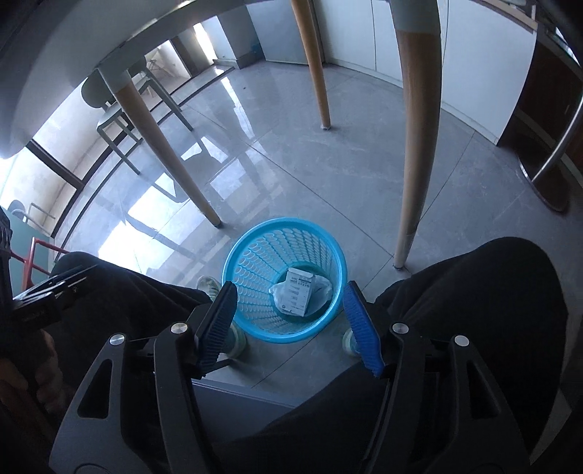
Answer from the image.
When you look at this picture and think about how far things are from the camera, which would you say is nearer, pixel x=453, y=82 or pixel x=426, y=177?
Answer: pixel x=426, y=177
what depth is pixel x=330, y=284 at
(Unit: metres)
Answer: 0.61 metres
Let me know the depth of pixel x=266, y=162. (Unit: metres)
Answer: 1.00 metres
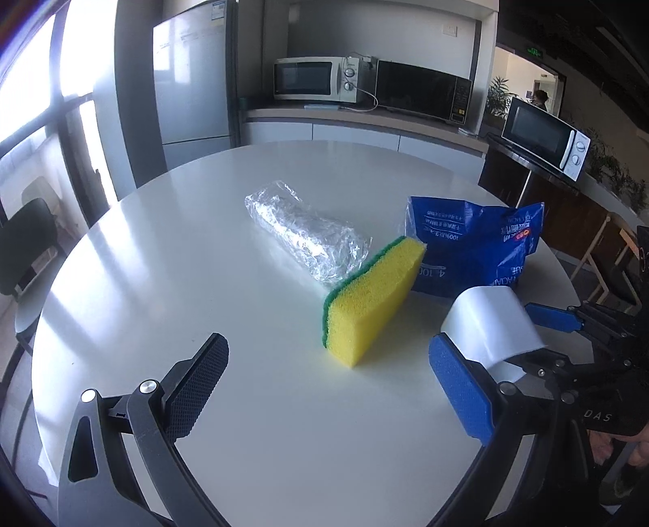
When you look at this picture and think about how far things are from the camera, which would you say is nearer, pixel x=265, y=349 or pixel x=394, y=228?
Answer: pixel x=265, y=349
what depth is pixel x=323, y=384 at
(Unit: metres)
Answer: 0.15 metres
Let me know the depth of pixel x=493, y=317. (Unit: metres)
Answer: 0.12 metres
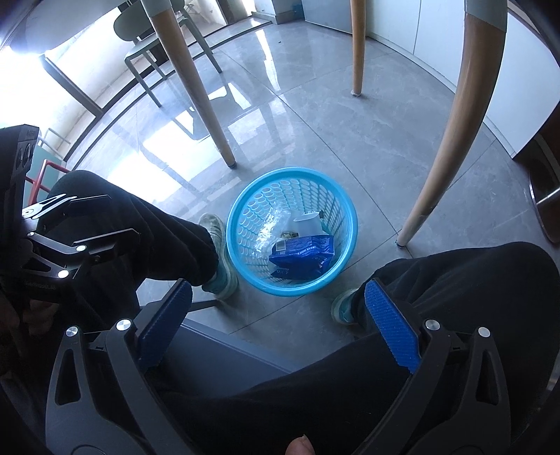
When you look at this picture and think about how far things are from the camera, which would you say is nearer, pixel x=204, y=261 or pixel x=171, y=170?
Answer: pixel x=204, y=261
what depth is pixel x=219, y=85 at
(Unit: metres)
Answer: 1.10 metres
Let me know the depth of pixel x=389, y=180. (Unit: metres)
Answer: 0.71 metres
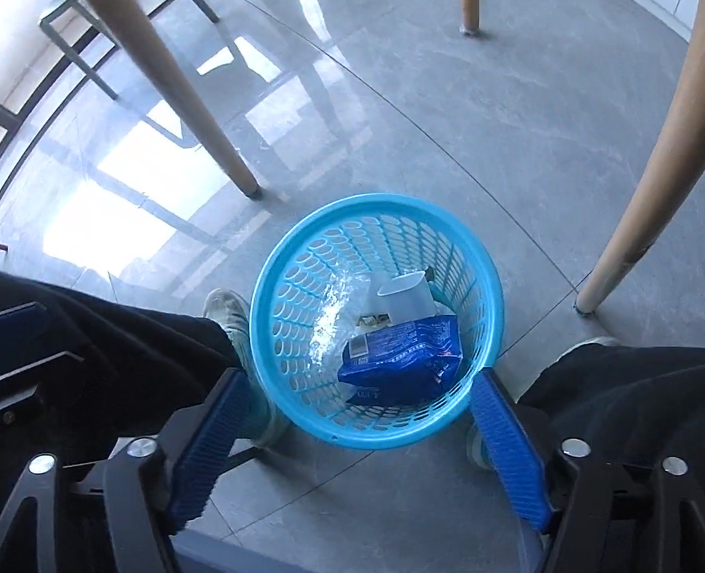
When you look at this picture and think about how far things are from the camera, which would you say is nearer, pixel x=474, y=286 or pixel x=515, y=264?
Answer: pixel x=474, y=286
what depth is pixel x=171, y=127 at
(Unit: metres)
Answer: 0.96 metres
Let me know the depth of pixel x=69, y=107. (Unit: metres)
Answer: 1.24 metres
